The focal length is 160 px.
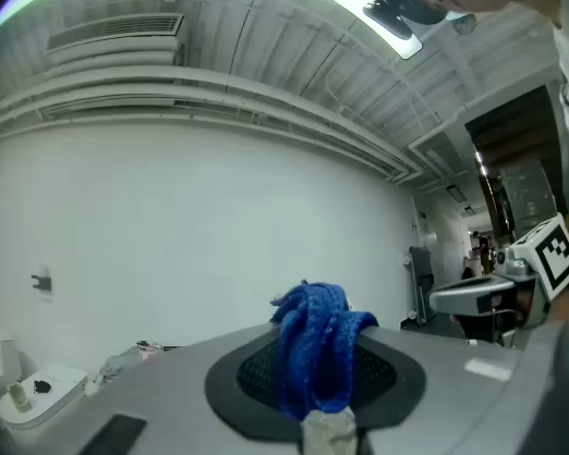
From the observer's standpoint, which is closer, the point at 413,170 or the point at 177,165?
the point at 177,165

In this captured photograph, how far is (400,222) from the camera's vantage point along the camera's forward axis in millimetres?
2174

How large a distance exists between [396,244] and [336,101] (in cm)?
199.0

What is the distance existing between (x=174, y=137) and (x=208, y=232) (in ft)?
3.11

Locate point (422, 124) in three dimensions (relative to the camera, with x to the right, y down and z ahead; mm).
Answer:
(1648, -1327, 1443)

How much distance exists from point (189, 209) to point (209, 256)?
393mm

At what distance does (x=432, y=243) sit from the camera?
8.160 ft

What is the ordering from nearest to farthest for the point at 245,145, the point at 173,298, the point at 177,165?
the point at 173,298 → the point at 177,165 → the point at 245,145

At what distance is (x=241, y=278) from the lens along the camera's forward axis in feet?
3.95

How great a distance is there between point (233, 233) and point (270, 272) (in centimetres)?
42.5

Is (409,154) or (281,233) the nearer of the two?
(281,233)

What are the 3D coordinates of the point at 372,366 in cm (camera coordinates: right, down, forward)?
(4.1, 6.7, 5.7)

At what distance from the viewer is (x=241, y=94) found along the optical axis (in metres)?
1.31

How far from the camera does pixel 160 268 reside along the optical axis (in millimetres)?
1022

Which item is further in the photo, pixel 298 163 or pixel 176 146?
pixel 298 163

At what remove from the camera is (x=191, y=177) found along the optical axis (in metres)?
1.26

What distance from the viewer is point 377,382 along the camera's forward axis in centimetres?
5.1

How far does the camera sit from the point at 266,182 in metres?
1.49

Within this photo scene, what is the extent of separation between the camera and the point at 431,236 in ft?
8.26

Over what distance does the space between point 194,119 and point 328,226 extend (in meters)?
1.64

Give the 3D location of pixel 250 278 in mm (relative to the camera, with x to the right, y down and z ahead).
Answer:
(-268, 385, 1225)

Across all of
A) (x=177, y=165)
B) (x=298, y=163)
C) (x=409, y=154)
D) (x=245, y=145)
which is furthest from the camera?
(x=409, y=154)

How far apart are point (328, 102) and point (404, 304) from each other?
108.04 inches
